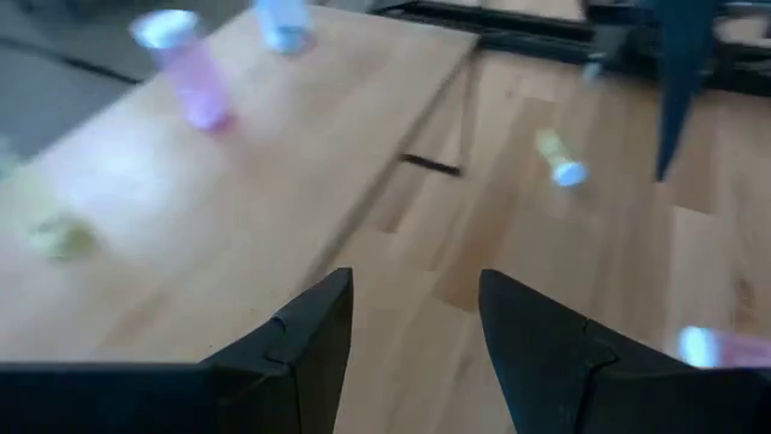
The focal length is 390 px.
> gripper to the pink bottle at (164, 30) move?? left right up down fwd back
Tell me briefly.
About 4.8 inches left, 3.1 inches up and 4.5 inches forward.
